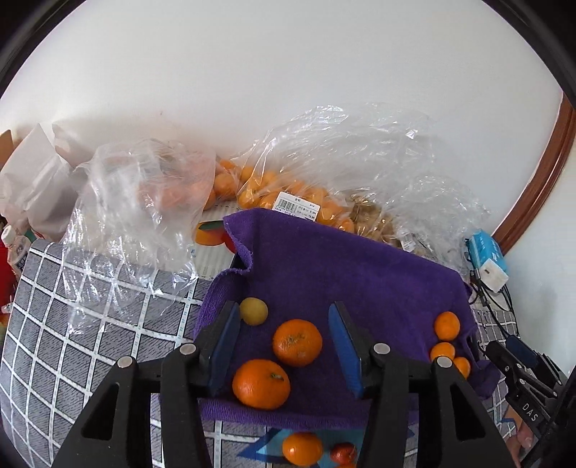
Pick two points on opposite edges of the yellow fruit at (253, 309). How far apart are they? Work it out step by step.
True span ≈ 2.6 cm
Opposite edges: (252, 297), (255, 326)
Span in pixels = √((255 - 252)² + (326 - 297)²) = 29 px
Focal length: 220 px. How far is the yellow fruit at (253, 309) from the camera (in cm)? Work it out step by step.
Distance = focal length × true span / span in pixels = 220 × 2.6 / 29 = 19.7 cm
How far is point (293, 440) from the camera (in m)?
0.121
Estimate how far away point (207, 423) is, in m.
0.129
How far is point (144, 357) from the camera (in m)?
0.147
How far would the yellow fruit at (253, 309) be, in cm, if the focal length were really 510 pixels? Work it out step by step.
Distance = focal length × true span / span in pixels = 510 × 2.6 / 29 = 45.7 cm
